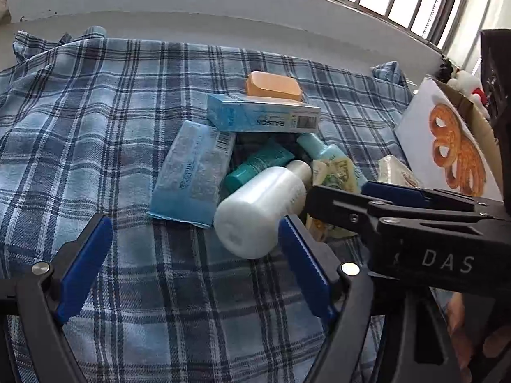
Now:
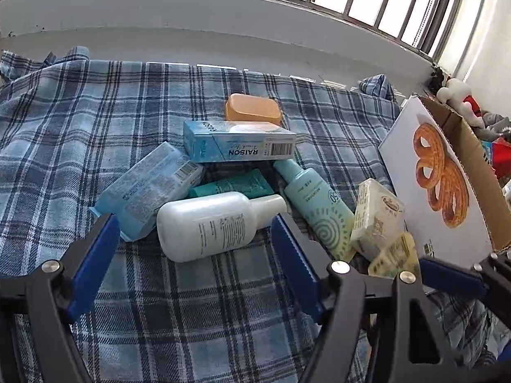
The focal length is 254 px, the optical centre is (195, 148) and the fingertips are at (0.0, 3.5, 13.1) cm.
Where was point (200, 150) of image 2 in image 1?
[228, 118]
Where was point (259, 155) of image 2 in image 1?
[285, 126]
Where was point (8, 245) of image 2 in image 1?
[24, 216]
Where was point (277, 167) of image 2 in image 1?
[301, 142]
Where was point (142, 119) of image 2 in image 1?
[164, 94]
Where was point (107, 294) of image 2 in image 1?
[132, 269]
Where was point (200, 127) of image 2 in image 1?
[226, 98]
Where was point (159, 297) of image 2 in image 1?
[189, 270]
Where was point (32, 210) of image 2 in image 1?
[51, 181]
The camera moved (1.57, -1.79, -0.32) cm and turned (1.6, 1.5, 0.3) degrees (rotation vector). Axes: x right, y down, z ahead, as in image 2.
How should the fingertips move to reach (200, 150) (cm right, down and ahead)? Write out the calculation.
In image 1: (228, 118)
Lens distortion: small
Corrected for the turn = (228, 118) rotated by (-1.6, -1.5, -0.3) degrees = (221, 125)
Shift in y = 125 - 150 = -25 px
Pixels from centre = 125 - 148 = -23 px
Depth = (focal length * move down - pixels from centre * move ahead) / shift = (254 * (-1.79) - (-23) * (-0.32)) / (-25) = (-454.66 - 7.36) / (-25) = -462.02 / (-25) = 18.5 cm
Right of the camera = (x - centre x) * depth / focal length = (200 - 195) * 18.5 / 254 = 0.4 cm
Down from the camera = (y - centre y) * depth / focal length = (150 - 148) * 18.5 / 254 = 0.1 cm
From the fingertips = (right, down, depth) - fingertips = (0.4, 0.1, 18.5) - (0.0, 3.5, 13.1) = (0.4, -3.4, 5.4) cm
Is that point where the fingertips would close? no
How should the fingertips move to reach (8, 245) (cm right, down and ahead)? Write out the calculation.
In image 1: (24, 216)
Lens distortion: too large to triangulate
Depth by eye ~ 12.0 cm
Right of the camera ~ -11.9 cm
Down from the camera ~ 6.2 cm
From the fingertips = (right, down, depth) - fingertips = (-11.9, 6.2, 12.0) - (0.0, 3.5, 13.1) = (-11.9, 2.7, -1.1) cm
Is that point where the fingertips would close? no
